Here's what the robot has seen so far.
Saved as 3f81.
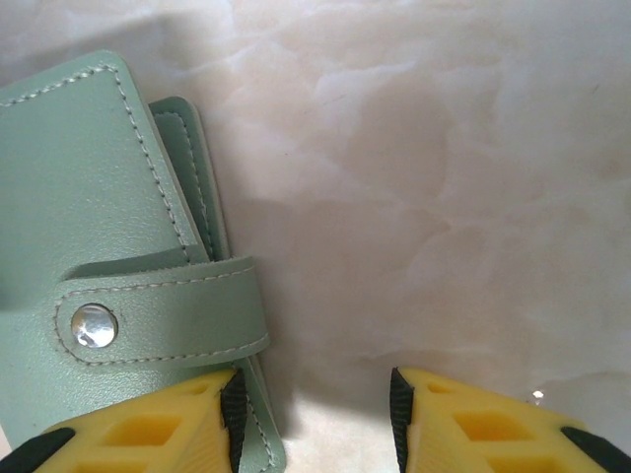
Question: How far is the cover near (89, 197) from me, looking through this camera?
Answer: About 8.2 cm

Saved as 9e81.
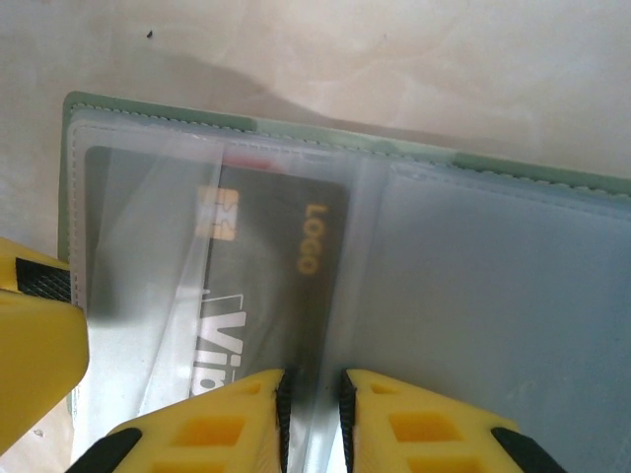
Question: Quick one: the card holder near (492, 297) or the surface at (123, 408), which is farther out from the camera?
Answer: The surface at (123, 408)

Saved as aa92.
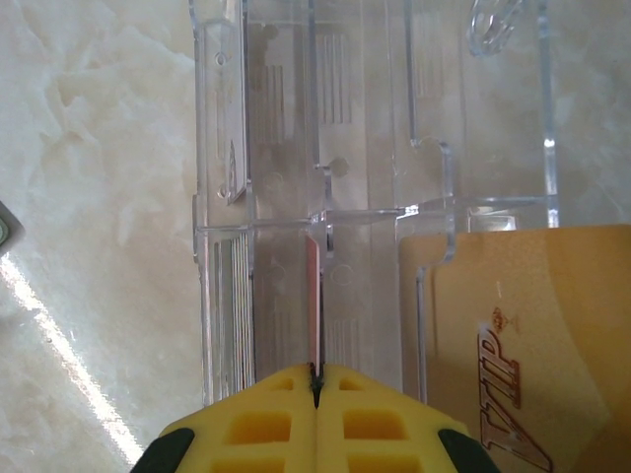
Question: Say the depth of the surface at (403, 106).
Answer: About 17.9 cm

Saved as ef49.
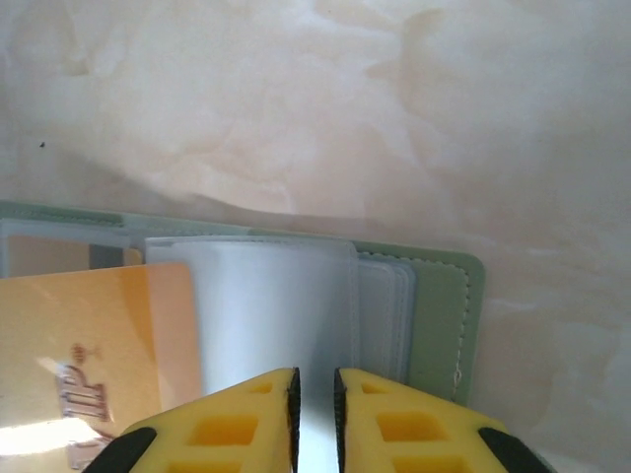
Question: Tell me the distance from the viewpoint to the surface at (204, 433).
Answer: About 6.8 cm

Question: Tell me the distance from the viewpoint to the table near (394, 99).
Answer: About 8.9 cm

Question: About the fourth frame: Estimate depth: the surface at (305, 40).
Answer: About 9.5 cm

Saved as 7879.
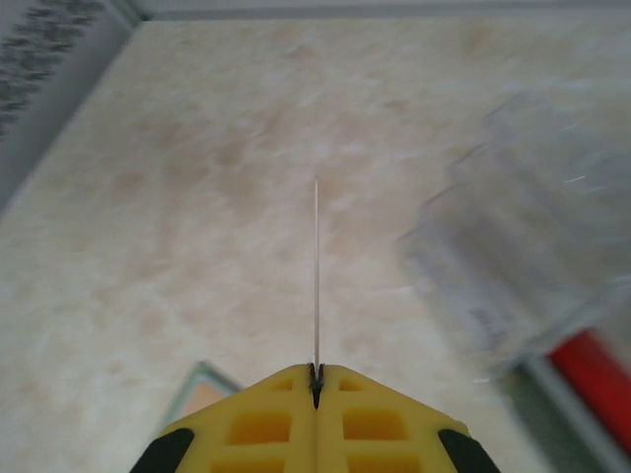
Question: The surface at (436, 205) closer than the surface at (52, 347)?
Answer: Yes

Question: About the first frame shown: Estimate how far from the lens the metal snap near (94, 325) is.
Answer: About 8.3 cm

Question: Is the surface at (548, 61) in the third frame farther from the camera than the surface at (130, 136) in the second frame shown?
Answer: Yes

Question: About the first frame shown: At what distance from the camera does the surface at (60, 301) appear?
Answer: About 8.3 cm

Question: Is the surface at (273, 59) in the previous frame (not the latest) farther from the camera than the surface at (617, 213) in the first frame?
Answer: Yes

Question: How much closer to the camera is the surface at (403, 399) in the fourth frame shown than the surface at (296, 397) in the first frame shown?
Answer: 2.8 cm

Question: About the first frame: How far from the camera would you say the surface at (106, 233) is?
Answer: About 8.3 cm

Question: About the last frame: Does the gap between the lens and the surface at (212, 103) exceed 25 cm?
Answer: Yes

